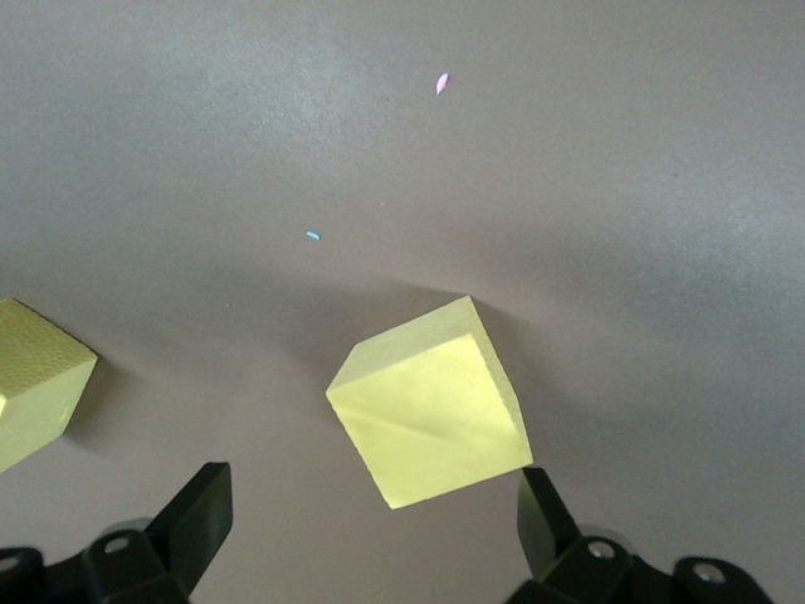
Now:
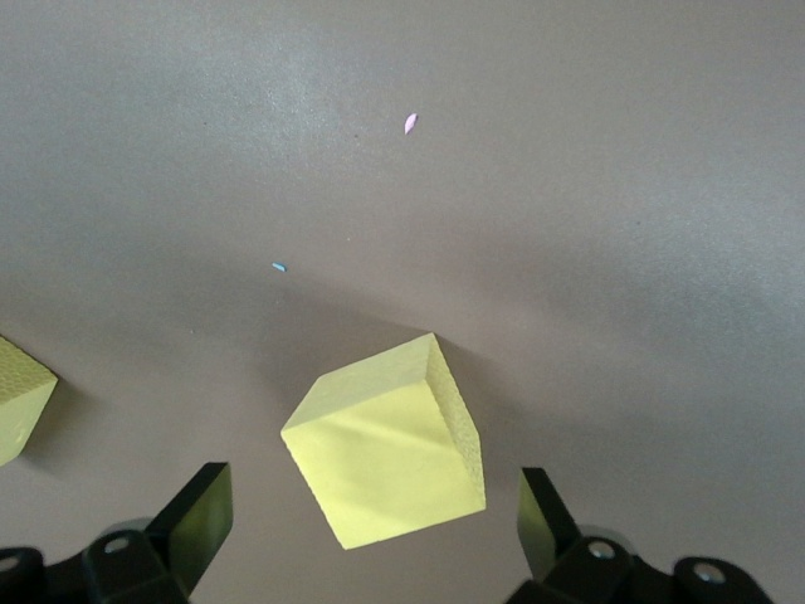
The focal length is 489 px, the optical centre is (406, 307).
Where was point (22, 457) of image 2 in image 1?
[65, 435]
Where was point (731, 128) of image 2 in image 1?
[771, 72]
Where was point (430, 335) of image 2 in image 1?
[466, 298]
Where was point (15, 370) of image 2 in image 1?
[58, 348]
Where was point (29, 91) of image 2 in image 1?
[62, 70]
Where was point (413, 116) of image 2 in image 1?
[444, 76]
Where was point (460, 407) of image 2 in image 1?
[499, 368]
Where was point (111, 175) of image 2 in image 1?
[144, 150]
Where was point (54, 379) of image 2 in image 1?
[94, 357]
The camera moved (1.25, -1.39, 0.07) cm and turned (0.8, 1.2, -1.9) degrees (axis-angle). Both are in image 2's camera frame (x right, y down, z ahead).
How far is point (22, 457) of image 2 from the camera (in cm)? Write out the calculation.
In image 1: (65, 435)
Lens distortion: small
With the camera's turn undone = (65, 435) rotated by (-0.8, -1.2, 1.9) degrees = (44, 433)
Parallax in y = 433 - 457 = -24 px
Pixels from centre = 433 - 307 = 126 px
Depth = (focal length * move down - pixels from centre * move ahead) / parallax = (489 * (-1.39) - 126 * 0.07) / (-24) = (-679.71 - 8.82) / (-24) = -688.53 / (-24) = 28.7 cm
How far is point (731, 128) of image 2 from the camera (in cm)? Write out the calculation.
In image 1: (771, 72)
Lens distortion: small
With the camera's turn undone = (771, 72) rotated by (-0.8, -1.2, 1.9) degrees = (760, 96)
Parallax in y = 96 - 128 = -32 px
Pixels from centre = 96 - 307 = -211 px
Depth = (focal length * move down - pixels from centre * move ahead) / parallax = (489 * (-1.39) - (-211) * 0.07) / (-32) = (-679.71 - (-14.77)) / (-32) = -664.94 / (-32) = 20.8 cm
